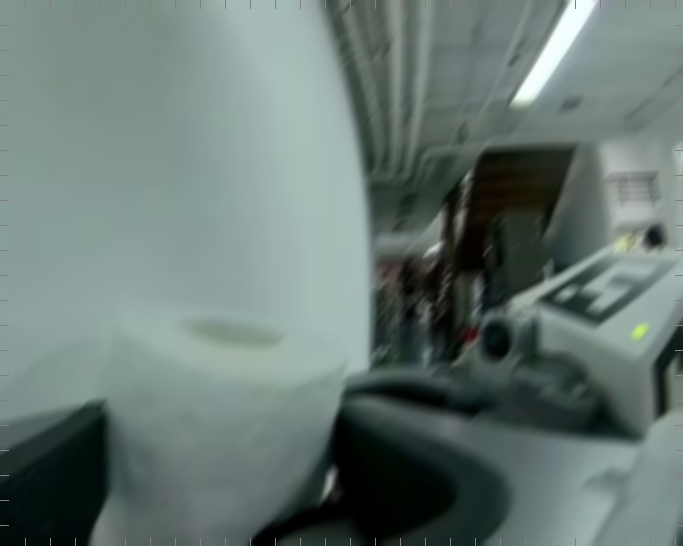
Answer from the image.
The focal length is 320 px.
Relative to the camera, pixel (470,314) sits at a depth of 4.34 m.
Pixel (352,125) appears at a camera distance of 2.02 m.
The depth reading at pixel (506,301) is 3.45 m.
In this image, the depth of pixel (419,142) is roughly 3.47 m.
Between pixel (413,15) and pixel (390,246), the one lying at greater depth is pixel (390,246).
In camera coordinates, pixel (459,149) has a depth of 3.28 m.
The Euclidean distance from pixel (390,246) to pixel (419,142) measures 2.79 m.
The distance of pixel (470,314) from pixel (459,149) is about 2.07 m.
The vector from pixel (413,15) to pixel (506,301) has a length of 2.78 m.
